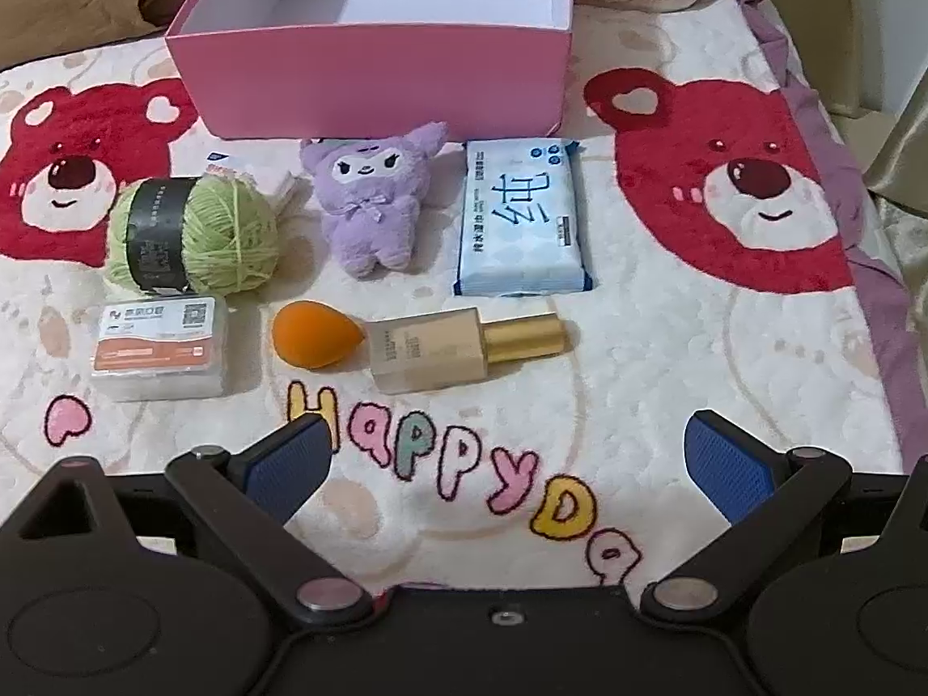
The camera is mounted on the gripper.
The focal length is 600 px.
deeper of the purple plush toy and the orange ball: The purple plush toy
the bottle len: 11.2 cm
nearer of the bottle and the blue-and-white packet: The bottle
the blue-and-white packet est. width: 7.4 cm
